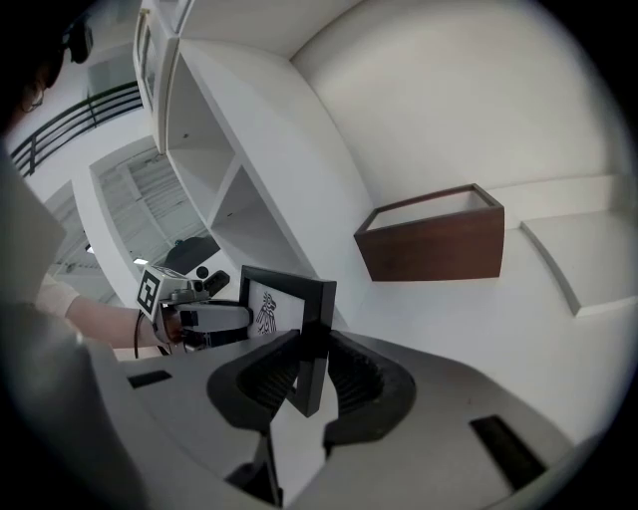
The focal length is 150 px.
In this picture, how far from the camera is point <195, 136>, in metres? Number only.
0.260

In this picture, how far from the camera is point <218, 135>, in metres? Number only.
0.312

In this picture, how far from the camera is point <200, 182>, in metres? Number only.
0.295

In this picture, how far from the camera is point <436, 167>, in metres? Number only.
0.203

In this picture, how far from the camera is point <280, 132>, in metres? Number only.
0.150

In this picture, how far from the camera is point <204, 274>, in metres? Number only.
0.564

